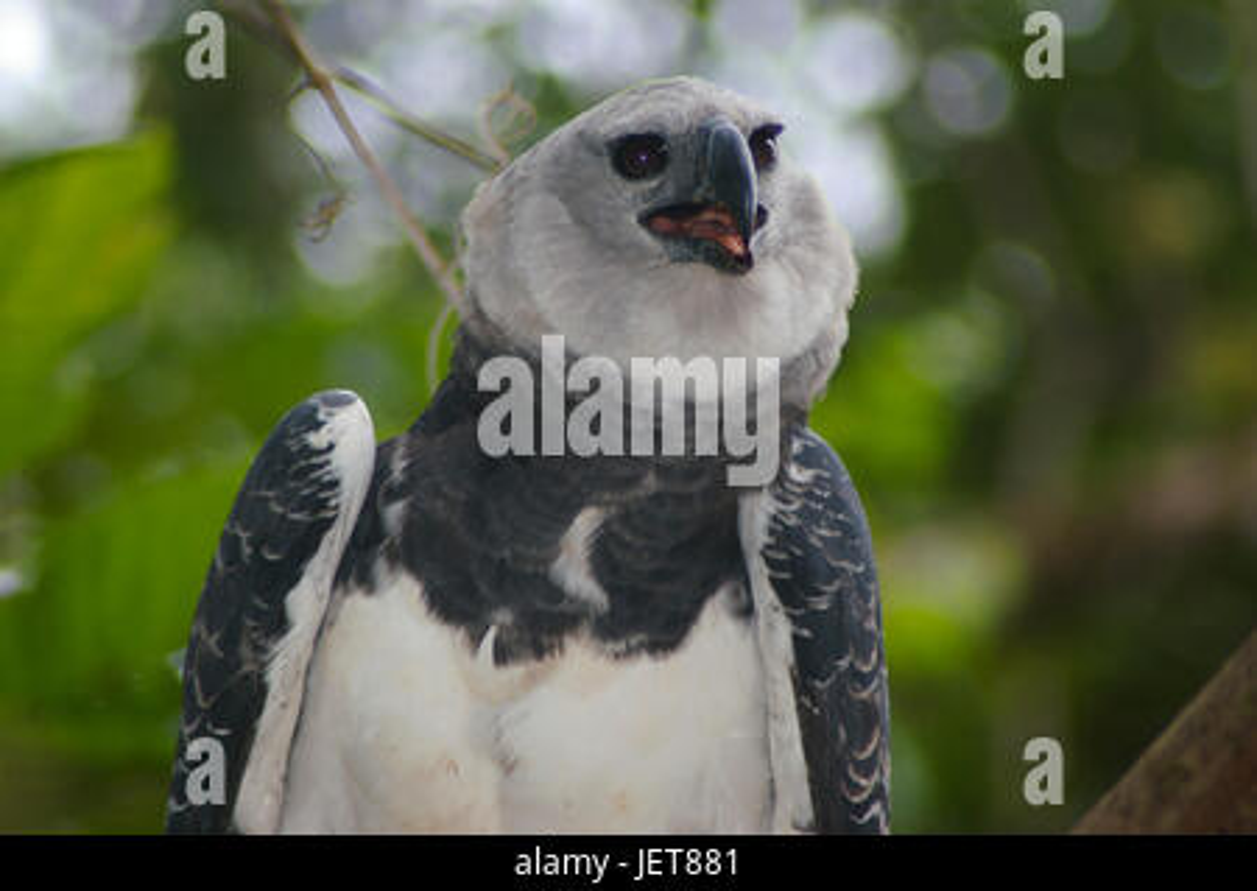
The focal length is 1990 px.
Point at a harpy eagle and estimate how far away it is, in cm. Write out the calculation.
Position in the image: (565, 554)
Edges: (358, 828), (811, 180)
Size in pixels = √((811 − 358)² + (828 − 180)²) = 791 px
Real size ≈ 33.0 cm
Distance from the camera = focal length × real size / size in pixels = 1990 × 33.0 / 791 = 83.0 cm
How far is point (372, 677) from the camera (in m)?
0.816
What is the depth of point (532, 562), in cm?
82.2
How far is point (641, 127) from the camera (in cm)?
81.3
